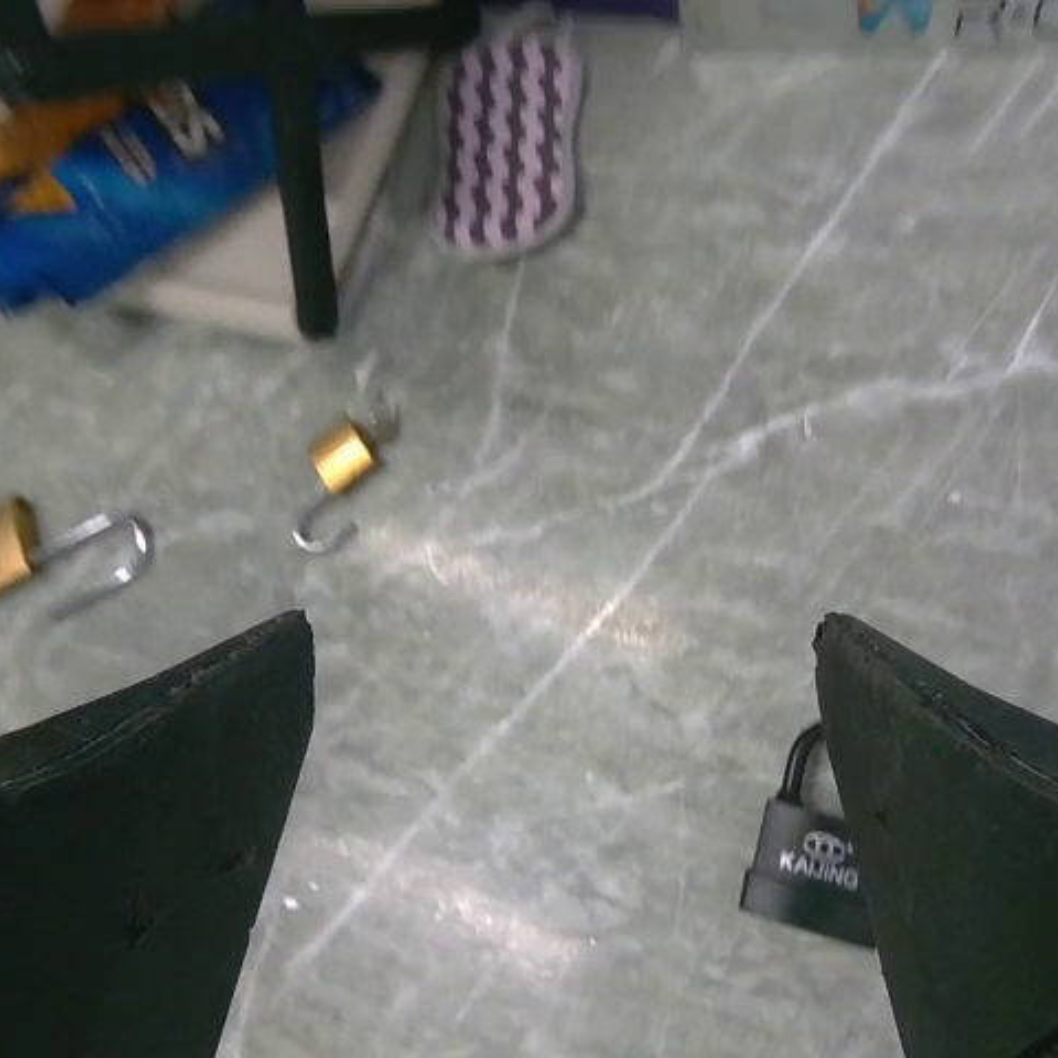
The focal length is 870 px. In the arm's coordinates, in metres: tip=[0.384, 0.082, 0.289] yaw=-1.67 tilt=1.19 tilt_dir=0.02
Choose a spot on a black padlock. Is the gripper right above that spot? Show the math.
Black padlock: at (803, 880)
Where the gripper would land: (759, 734)
Error right in the picture ≈ 0.018 m
Error up in the picture ≈ -0.061 m
Picture right, in the arm's axes = (cos(yaw), sin(yaw)) = (cos(-1.67), sin(-1.67)) = (-0.099, -0.995)
Picture up, in the arm's axes = (-sin(yaw), cos(yaw)) = (0.995, -0.099)
Move = error right × picture right + error up × picture up = 0.018 × (-0.099, -0.995) + (-0.061) × (0.995, -0.099) = (-0.062, -0.012) m
Goal = tip + move = (0.384, 0.082) + (-0.062, -0.012) = (0.322, 0.070) m
Distance to move = √((-0.062)² + (-0.012)²) = 0.063 m
Lined up (within 0.02 m)? 0.063 ≥ 0.02, so no
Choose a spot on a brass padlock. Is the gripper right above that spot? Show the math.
Brass padlock: at (347, 450)
Where the gripper would land: (759, 734)
Error right in the picture ≈ -0.221 m
Error up in the picture ≈ 0.158 m
Picture right, in the arm's axes = (cos(yaw), sin(yaw)) = (cos(-1.67), sin(-1.67)) = (-0.099, -0.995)
Picture up, in the arm's axes = (-sin(yaw), cos(yaw)) = (0.995, -0.099)
Move = error right × picture right + error up × picture up = -0.221 × (-0.099, -0.995) + 0.158 × (0.995, -0.099) = (0.179, 0.204) m
Goal = tip + move = (0.384, 0.082) + (0.179, 0.204) = (0.563, 0.286) m
Distance to move = √(0.179² + 0.204²) = 0.271 m
Lined up (within 0.02 m)? 0.271 ≥ 0.02, so no
